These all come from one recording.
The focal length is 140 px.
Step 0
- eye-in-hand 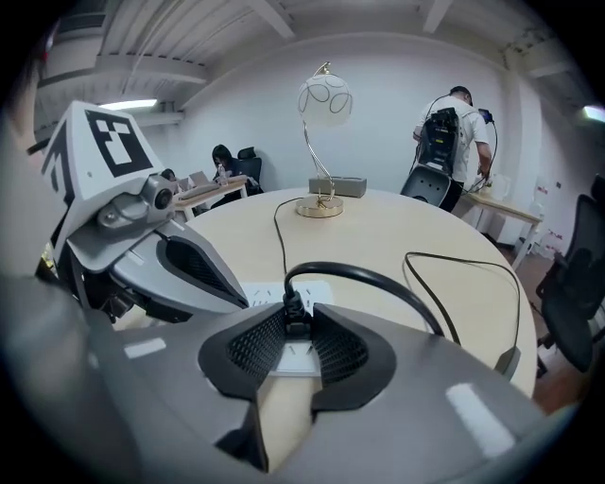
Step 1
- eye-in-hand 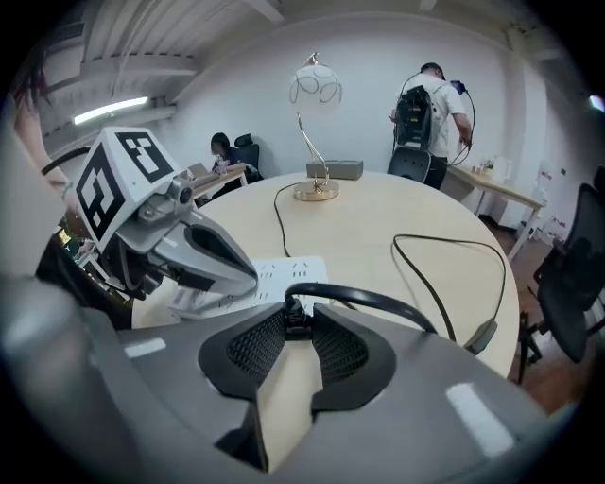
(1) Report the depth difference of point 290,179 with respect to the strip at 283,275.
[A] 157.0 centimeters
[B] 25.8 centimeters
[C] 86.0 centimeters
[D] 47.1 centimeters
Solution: D
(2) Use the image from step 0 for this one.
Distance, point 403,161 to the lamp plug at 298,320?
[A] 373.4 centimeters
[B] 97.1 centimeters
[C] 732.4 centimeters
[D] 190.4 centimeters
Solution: D
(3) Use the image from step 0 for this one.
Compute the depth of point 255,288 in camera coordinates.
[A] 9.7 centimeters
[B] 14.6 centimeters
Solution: B
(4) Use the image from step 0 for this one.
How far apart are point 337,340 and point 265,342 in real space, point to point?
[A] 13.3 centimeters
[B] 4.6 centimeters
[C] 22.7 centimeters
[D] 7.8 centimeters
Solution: B
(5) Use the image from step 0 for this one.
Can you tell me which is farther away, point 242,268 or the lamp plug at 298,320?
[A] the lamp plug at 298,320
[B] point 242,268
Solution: B
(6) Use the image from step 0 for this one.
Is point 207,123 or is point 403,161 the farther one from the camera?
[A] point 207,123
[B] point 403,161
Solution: A
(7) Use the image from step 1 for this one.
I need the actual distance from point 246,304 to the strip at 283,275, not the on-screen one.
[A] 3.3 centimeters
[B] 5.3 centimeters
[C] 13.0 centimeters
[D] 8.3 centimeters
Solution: B
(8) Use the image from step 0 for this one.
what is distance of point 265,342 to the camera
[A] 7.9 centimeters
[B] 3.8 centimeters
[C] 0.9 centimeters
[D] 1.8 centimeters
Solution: A
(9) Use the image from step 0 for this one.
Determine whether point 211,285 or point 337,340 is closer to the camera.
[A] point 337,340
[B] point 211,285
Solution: A
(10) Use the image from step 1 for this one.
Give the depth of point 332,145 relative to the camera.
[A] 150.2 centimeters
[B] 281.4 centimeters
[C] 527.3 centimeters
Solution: A
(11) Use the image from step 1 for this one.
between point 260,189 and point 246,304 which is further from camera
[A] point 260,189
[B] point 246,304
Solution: A
